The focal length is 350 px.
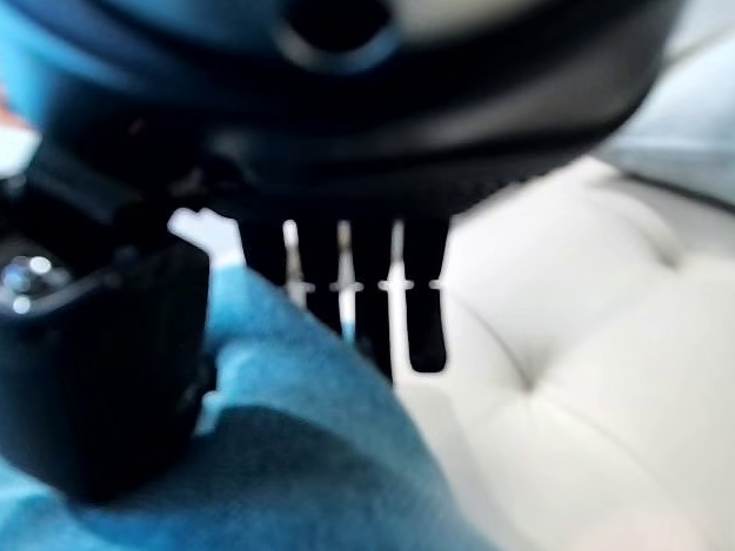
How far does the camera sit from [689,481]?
0.18 metres

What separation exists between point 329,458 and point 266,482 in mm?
12

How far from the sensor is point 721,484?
181mm

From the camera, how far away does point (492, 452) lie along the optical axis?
0.693ft

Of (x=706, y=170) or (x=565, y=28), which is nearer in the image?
(x=565, y=28)

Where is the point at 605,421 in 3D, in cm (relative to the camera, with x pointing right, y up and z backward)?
(14.5, -8.9, -21.6)

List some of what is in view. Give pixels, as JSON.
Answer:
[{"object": "cushion", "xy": [294, 462]}]

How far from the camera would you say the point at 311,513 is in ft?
0.20

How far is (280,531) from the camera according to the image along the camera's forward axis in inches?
2.33

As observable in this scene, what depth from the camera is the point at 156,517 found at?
59 millimetres

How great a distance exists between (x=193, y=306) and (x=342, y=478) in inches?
1.67

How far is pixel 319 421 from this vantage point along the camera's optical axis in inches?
2.87

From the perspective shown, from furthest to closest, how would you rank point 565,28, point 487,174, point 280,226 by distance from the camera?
1. point 280,226
2. point 487,174
3. point 565,28

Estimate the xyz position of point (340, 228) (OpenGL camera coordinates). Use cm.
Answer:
(-0.8, 1.4, -10.8)

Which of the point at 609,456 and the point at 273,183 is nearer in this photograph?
the point at 273,183

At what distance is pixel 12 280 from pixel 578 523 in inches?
9.56

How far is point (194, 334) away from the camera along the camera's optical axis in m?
0.07

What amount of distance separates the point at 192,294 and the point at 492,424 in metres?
0.21
